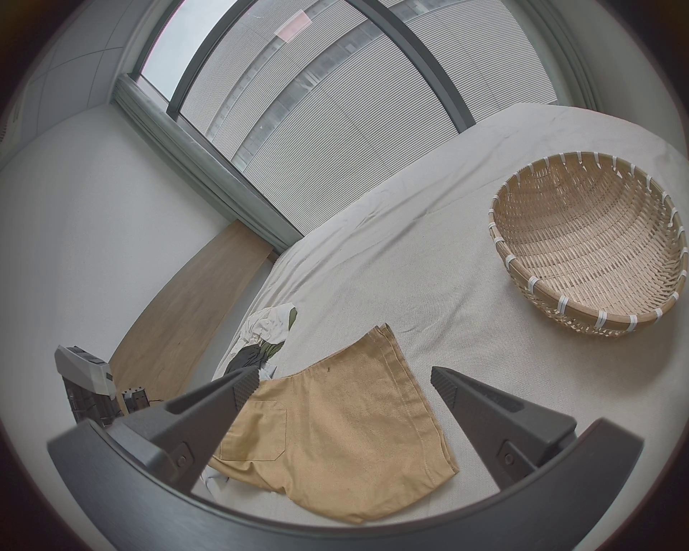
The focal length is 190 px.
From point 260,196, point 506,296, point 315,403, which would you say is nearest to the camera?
point 506,296

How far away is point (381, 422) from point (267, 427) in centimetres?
24.8

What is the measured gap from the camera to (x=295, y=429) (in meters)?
0.261

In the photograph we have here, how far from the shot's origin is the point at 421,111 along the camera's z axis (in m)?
0.803

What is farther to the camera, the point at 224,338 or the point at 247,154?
the point at 247,154

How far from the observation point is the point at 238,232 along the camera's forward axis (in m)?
1.297

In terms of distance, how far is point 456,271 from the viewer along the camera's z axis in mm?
279

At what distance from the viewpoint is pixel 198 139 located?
0.987m

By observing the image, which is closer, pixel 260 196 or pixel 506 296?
pixel 506 296

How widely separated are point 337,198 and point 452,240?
1067 millimetres

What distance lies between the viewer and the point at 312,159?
1.100m

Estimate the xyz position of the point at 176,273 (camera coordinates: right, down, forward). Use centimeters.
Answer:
(-97.6, -1.9, 85.9)

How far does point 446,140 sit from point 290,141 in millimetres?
980

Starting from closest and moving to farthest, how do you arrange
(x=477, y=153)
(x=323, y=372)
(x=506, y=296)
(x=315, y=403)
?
1. (x=506, y=296)
2. (x=315, y=403)
3. (x=323, y=372)
4. (x=477, y=153)

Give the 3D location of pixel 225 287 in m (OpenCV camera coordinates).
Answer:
(-0.753, 0.072, 1.057)

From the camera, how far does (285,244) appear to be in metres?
1.448

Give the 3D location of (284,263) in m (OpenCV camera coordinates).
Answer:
(-0.384, -0.082, 1.174)

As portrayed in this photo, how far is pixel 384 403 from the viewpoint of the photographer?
215mm

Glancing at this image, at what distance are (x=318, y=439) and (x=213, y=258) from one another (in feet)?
4.053

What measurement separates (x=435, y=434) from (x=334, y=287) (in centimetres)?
42.0

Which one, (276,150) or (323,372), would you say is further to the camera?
(276,150)

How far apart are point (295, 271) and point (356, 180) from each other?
0.727 meters

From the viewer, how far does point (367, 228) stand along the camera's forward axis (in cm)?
65.2
